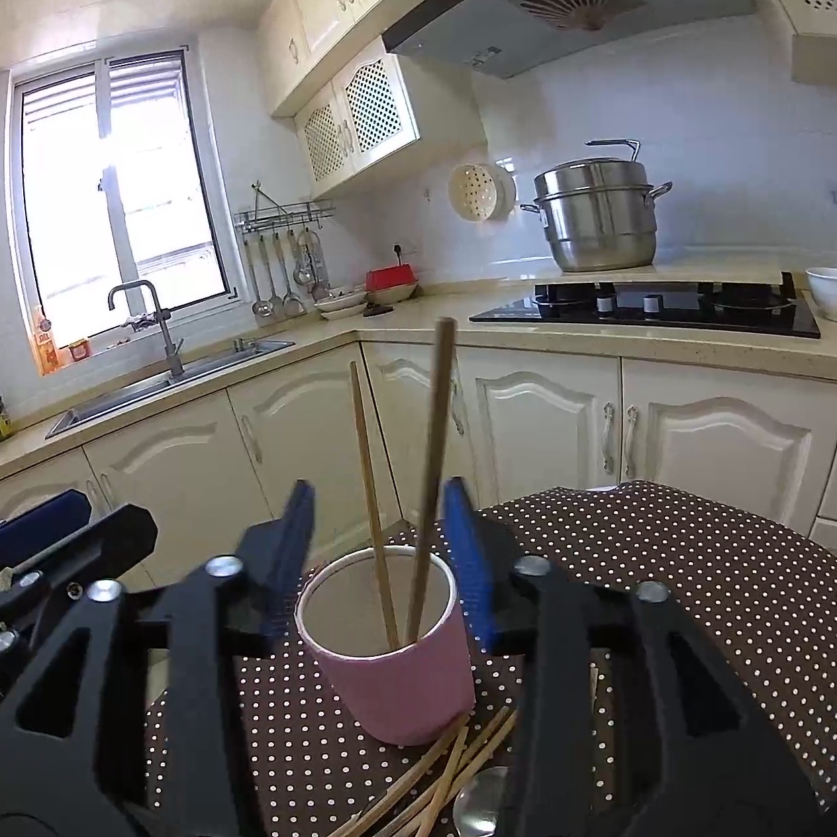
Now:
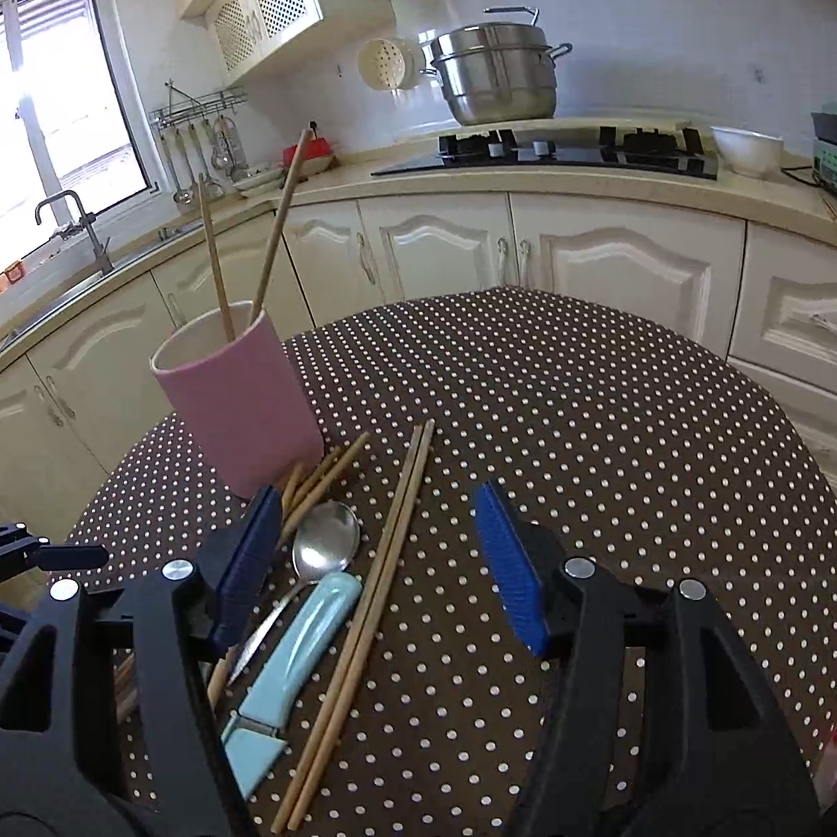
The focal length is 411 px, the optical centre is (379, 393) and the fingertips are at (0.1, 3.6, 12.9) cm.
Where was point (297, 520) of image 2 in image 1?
[460, 787]
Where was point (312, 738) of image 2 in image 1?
out of view
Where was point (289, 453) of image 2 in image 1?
[449, 714]
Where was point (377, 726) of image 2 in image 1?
out of view
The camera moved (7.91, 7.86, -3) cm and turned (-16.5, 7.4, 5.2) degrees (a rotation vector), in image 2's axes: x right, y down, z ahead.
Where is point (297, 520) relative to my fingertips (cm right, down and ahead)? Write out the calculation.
In image 1: (460, 787)
Lens distortion: too large to triangulate
Estimated depth: about 22.7 cm
Right of the camera: about -4.7 cm
Down from the camera: about 7.4 cm
From the fingertips = (right, down, depth) - fingertips = (-4.7, 7.4, 22.7) - (0.1, 3.6, 12.9) = (-4.8, 3.8, 9.8) cm
Between the fingers? no
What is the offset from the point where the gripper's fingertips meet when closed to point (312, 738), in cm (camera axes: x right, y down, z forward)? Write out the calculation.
In image 1: out of view, so can't triangulate
Estimated depth: about 13.3 cm
Right of the camera: about -3.0 cm
Down from the camera: about 15.4 cm
From the fingertips = (right, down, depth) - fingertips = (-3.0, 15.4, 13.3) - (0.1, 3.6, 12.9) = (-3.1, 11.8, 0.4) cm
Between the fingers? no
